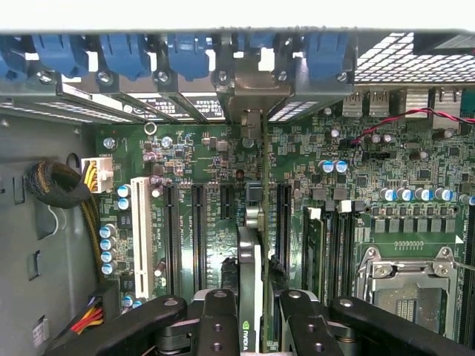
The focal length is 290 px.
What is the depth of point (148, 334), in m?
0.09
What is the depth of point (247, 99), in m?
0.11
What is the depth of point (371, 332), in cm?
8.8
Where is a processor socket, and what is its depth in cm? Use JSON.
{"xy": [416, 289], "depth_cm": 21.8}
